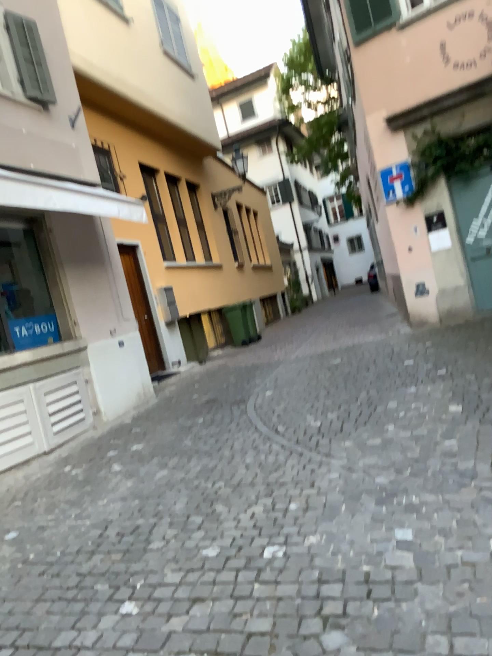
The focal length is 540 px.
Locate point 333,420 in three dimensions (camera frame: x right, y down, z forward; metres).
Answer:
(0.75, 0.84, 4.61)

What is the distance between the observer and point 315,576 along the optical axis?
2432 mm

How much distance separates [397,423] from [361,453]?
54 centimetres

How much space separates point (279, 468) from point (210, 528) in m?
0.90

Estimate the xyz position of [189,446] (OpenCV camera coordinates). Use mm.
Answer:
(-468, 1061, 4605)

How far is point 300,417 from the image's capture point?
479 centimetres

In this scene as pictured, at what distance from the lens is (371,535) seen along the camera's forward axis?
2.69 meters

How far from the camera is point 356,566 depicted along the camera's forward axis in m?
2.46

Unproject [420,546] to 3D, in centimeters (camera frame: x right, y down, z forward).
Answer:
(82, 105, 252)

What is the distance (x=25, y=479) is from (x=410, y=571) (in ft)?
11.6

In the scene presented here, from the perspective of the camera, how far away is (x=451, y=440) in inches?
140

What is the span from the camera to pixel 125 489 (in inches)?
156

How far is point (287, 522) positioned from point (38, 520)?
5.91 ft

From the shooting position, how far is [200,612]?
89.4 inches

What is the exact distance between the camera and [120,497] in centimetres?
383

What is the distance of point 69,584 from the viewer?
2.78m
